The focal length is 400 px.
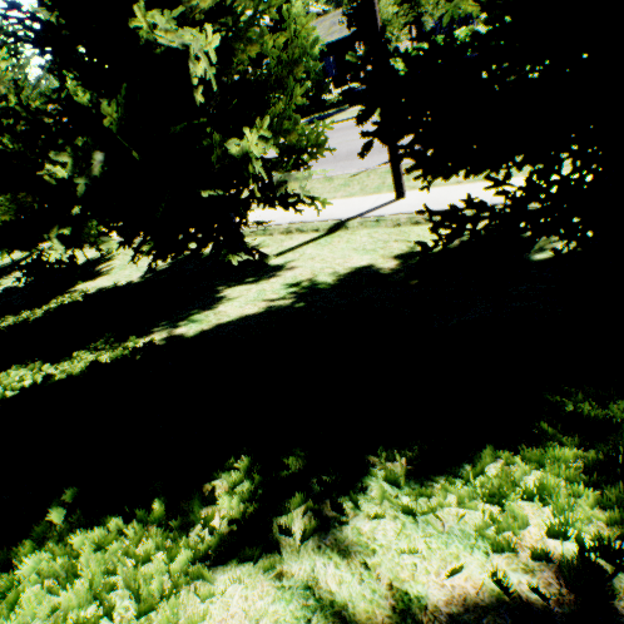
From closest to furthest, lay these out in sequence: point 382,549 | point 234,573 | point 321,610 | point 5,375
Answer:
point 321,610, point 234,573, point 382,549, point 5,375

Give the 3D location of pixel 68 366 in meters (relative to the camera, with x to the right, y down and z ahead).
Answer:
(-3.29, 0.73, 5.11)

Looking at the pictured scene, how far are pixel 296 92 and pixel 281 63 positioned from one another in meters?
1.64

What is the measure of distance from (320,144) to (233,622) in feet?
22.0

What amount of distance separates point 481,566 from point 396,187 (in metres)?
7.28

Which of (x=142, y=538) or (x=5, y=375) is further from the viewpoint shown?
(x=5, y=375)

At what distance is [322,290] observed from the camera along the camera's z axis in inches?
223

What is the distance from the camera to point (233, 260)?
5.69m

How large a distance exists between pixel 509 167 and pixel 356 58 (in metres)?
2.42

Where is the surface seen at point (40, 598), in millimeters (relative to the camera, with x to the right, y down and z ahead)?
(-1156, 1216, 1581)

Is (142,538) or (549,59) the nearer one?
(142,538)

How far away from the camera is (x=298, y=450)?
2469mm

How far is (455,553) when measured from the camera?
5.56 feet

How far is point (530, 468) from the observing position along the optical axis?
2015 millimetres

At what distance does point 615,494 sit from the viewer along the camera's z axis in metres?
1.79

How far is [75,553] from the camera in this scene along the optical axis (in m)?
1.79

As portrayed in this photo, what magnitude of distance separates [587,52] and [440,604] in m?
3.53

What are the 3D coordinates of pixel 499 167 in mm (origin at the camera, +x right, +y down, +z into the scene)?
(1834, -1435, 4201)

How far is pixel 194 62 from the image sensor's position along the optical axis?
4978mm

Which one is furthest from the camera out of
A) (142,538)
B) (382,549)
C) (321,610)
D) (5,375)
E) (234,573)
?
(5,375)

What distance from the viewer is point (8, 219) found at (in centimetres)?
827

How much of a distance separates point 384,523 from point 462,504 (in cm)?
38

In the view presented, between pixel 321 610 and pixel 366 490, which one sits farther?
pixel 366 490
